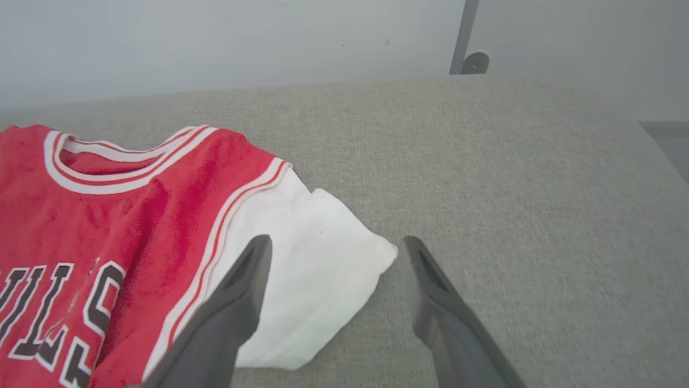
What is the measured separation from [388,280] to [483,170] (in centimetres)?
12.3

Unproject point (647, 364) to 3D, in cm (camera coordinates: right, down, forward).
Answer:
(17.2, 9.7, 18.4)

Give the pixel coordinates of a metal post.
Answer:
(470, 11)

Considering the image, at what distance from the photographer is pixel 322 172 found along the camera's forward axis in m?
0.26

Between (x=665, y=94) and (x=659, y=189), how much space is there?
51.2 centimetres

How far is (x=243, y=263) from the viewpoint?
0.09 m

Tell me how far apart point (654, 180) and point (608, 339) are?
15.3 cm

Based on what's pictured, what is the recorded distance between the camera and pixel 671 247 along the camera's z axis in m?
0.23

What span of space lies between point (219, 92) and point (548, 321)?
352 millimetres

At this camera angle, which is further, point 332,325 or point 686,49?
point 686,49

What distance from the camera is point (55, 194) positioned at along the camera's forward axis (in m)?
0.24

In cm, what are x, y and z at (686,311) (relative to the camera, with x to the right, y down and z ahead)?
(21.3, 7.3, 20.2)

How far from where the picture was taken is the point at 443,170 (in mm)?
260

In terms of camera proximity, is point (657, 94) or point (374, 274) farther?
point (657, 94)

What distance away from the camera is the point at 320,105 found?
321 mm

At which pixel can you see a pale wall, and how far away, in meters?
[174, 17], 0.412 meters

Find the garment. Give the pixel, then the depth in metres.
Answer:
[76,228], 0.226 metres

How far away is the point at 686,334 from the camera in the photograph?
0.637 ft

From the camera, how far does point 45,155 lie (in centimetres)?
25.2

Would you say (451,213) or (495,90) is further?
(495,90)
